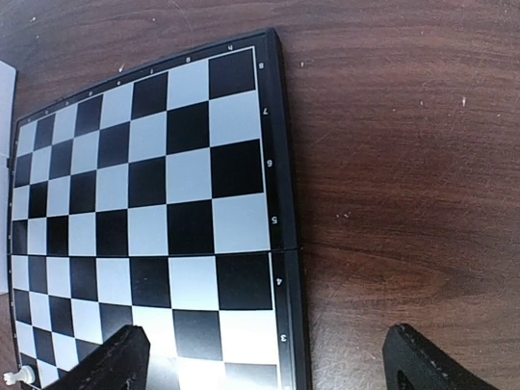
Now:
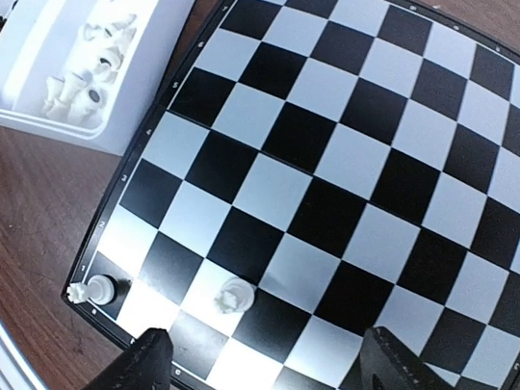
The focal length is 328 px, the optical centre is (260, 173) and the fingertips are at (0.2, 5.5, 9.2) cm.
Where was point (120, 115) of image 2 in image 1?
out of view
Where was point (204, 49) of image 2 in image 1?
[13, 206]
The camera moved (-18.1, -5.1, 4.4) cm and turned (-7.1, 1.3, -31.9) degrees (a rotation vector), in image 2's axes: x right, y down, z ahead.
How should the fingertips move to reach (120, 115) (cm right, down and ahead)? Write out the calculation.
In image 1: out of view, so can't triangulate
Depth ≈ 17.8 cm
Right of the camera ≈ -8.2 cm
Down from the camera ≈ -3.4 cm
From the fingertips = (right, down, depth) - fingertips = (-8.2, -3.4, 17.8) - (0.2, 5.5, 9.2) = (-8.4, -8.9, 8.6) cm
Between the fingers? no
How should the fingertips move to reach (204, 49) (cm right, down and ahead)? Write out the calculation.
In image 1: (13, 206)
Lens distortion: too large to triangulate
Depth ≈ 19.5 cm
Right of the camera ≈ -3.6 cm
Down from the camera ≈ -7.8 cm
From the fingertips = (right, down, depth) - fingertips = (-3.6, -7.8, 19.5) - (0.2, 5.5, 9.2) = (-3.8, -13.3, 10.3) cm
Between the fingers? no
